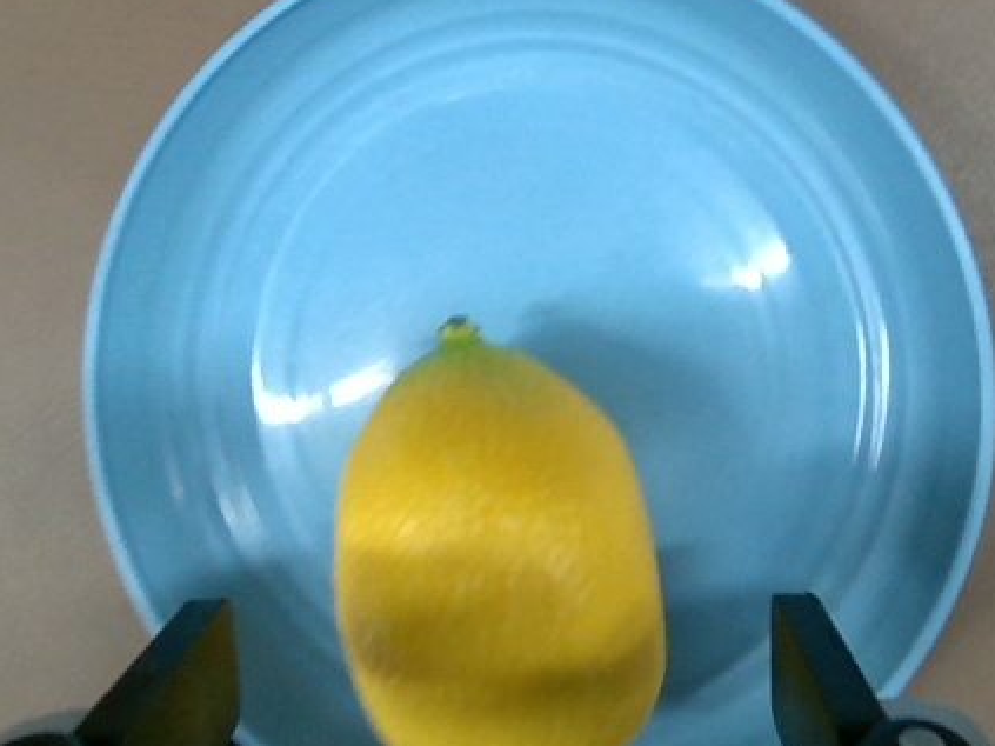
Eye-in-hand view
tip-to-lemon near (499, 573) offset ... 0.0 cm to the left; 1.2 cm up; 1.2 cm back
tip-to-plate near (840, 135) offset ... 6.8 cm to the right; 8.6 cm up; 3.3 cm forward
